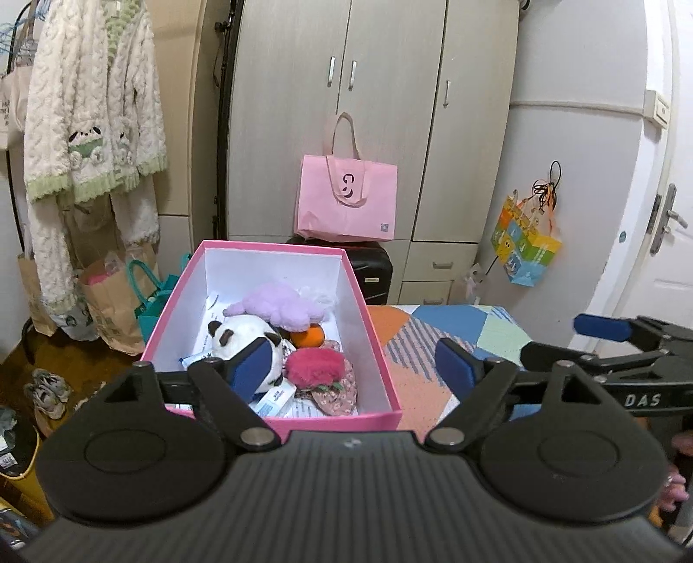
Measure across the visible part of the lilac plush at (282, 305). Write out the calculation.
True size ≈ 9.9 cm
Opposite edges: (245, 297), (324, 316)
Apparent size = sqrt((324 - 245)^2 + (316 - 297)^2) = 81 px
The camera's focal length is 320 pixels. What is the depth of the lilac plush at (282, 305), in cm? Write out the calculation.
Depth = focal length * true size / apparent size = 320 * 9.9 / 81 = 39.1 cm
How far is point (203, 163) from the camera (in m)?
1.149
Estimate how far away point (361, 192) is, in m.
1.026
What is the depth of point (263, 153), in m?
1.005
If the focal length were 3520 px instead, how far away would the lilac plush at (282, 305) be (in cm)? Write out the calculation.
Depth = focal length * true size / apparent size = 3520 * 9.9 / 81 = 430.2 cm
